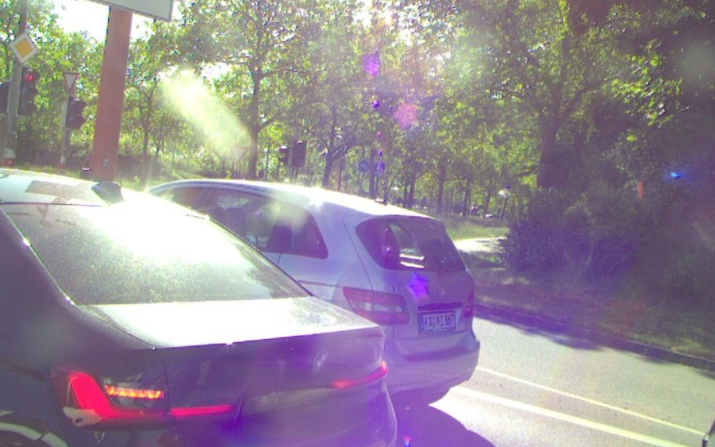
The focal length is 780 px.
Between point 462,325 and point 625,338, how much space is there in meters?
6.81

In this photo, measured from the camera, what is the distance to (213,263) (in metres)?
3.11

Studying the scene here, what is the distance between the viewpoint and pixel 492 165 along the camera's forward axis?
253 ft

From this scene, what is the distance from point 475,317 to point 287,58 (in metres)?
30.9

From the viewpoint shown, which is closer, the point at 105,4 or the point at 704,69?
the point at 704,69

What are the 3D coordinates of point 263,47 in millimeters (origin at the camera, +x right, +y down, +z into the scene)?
(-4069, -7436, 34379)

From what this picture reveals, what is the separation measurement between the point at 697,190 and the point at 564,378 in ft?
34.4

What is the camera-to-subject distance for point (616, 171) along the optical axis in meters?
22.8

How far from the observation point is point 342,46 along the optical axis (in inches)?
1346

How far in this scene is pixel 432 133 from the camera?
3056cm

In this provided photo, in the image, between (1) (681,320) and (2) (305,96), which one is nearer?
(1) (681,320)

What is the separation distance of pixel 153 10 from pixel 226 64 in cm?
2556

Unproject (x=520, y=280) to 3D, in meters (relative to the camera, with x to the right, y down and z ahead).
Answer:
(3.51, 1.19, 16.79)

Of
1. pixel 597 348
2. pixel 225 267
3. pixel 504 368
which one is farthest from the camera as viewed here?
pixel 597 348

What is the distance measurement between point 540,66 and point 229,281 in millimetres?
30744

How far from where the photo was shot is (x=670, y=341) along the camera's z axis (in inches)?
456

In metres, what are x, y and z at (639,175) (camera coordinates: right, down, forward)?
(7.06, -1.16, 19.33)

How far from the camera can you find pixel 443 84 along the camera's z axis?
2988 cm

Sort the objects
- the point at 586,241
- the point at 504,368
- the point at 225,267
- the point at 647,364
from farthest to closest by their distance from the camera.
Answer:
the point at 586,241
the point at 647,364
the point at 504,368
the point at 225,267

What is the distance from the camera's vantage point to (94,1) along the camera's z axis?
12.9m

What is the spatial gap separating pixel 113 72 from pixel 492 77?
116ft

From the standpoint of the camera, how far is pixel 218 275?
319 cm

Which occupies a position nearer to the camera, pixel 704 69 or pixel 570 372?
pixel 570 372
